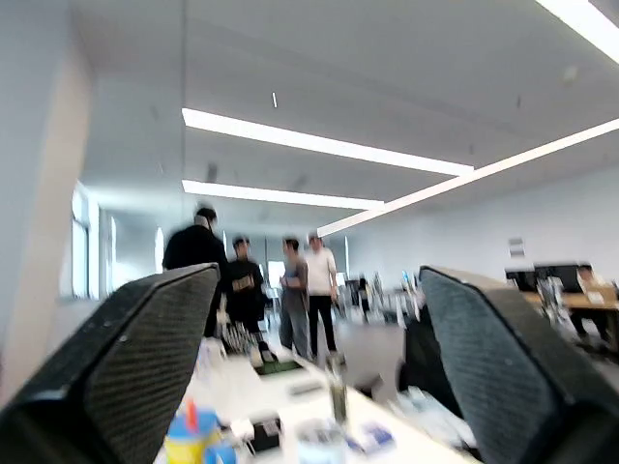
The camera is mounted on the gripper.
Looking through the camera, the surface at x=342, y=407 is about 80.9 cm away.
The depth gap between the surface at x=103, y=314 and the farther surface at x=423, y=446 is 63.2 cm.
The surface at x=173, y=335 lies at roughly 7.1 cm from the camera.
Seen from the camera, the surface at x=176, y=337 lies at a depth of 7.2 cm.
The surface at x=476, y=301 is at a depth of 6.6 cm.
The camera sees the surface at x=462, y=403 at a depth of 7.2 cm.
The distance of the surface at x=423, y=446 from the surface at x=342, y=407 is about 21.5 cm.
